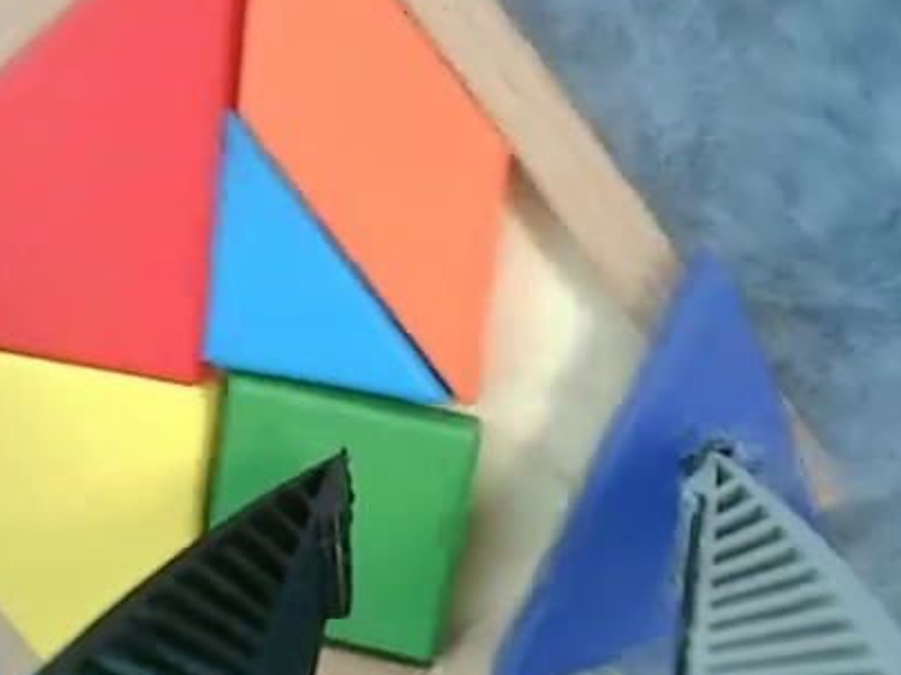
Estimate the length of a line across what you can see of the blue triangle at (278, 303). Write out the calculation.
True span ≈ 2.2 cm
Edges: (208, 357), (343, 254)
Span in pixels = sqrt((343 - 208)^2 + (357 - 254)^2) = 170 px
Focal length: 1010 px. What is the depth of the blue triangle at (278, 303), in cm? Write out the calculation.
Depth = focal length * true span / span in pixels = 1010 * 2.2 / 170 = 13.1 cm
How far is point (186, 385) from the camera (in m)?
0.129
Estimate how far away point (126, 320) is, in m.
0.128
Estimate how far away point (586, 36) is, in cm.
12.1
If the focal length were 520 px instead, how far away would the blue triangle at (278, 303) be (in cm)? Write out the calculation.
Depth = focal length * true span / span in pixels = 520 * 2.2 / 170 = 6.7 cm
